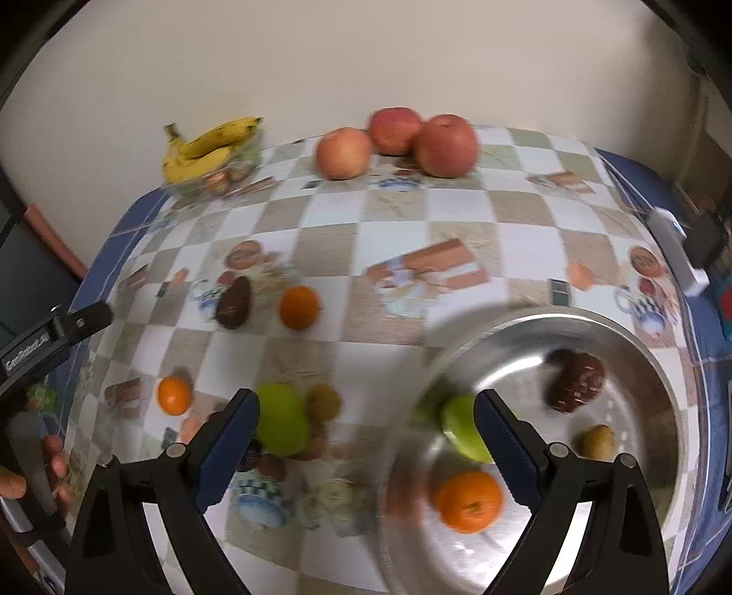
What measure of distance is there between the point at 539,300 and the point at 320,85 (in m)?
0.431

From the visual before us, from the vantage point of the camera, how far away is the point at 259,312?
9.79 inches

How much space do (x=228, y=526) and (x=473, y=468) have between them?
0.189 meters

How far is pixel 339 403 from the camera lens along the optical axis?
0.591 ft

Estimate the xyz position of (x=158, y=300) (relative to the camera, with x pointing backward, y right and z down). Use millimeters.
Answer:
(-294, -268, -19)

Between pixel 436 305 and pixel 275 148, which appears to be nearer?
pixel 436 305

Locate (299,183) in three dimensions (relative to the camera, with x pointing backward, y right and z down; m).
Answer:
(-0.342, -0.088, -0.176)

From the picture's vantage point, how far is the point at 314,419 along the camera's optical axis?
191mm

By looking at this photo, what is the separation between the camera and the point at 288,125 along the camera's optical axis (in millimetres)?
400

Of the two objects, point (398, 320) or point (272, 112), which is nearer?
point (398, 320)

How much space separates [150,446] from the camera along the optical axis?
198 millimetres

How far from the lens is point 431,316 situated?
212 millimetres

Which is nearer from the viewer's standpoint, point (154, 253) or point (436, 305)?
point (436, 305)

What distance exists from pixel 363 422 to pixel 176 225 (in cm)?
43.0

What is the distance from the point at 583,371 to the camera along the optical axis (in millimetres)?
140

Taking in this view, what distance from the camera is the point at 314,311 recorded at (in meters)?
0.216

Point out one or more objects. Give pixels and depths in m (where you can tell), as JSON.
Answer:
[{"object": "big metal bowl", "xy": [659, 380]}, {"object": "table", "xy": [458, 206], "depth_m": 0.258}, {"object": "green apple", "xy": [462, 428], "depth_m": 0.145}, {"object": "kiwi", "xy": [598, 442]}, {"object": "brown fruit", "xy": [577, 382], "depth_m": 0.140}]

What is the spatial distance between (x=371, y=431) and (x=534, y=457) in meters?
0.130
